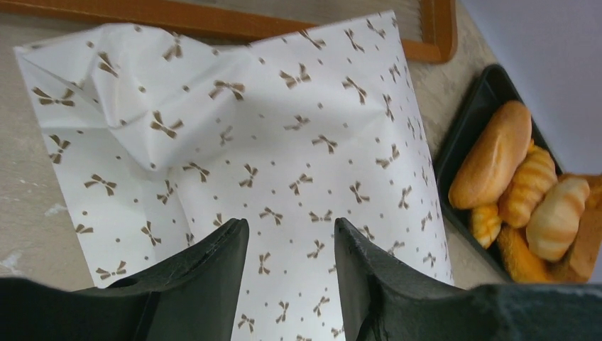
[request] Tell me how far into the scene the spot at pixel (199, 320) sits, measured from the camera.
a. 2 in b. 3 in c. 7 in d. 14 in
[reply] b.
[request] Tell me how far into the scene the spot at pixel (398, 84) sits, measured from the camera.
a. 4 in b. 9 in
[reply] b.
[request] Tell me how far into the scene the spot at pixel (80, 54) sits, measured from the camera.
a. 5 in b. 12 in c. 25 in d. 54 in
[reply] a.
